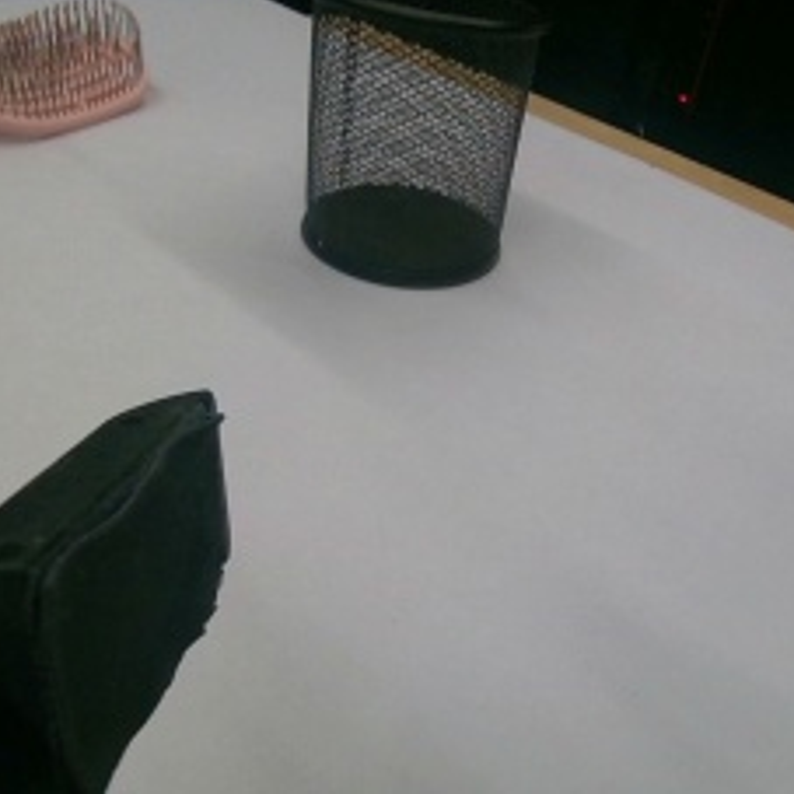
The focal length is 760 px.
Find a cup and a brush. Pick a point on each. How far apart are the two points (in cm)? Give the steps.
Cup: pixel (417, 134), depth ≈ 25.9 cm
Brush: pixel (12, 61), depth ≈ 36.3 cm
Difference across the image ≈ 21.7 cm
Depth difference = 36.3 - 25.9 = 10.4 cm
Distance = √(difference across the image² + depth difference²) = √(21.7² + 10.4²) = 24.1 cm
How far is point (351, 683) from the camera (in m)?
0.160
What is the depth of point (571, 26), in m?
1.474
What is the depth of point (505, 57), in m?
0.252
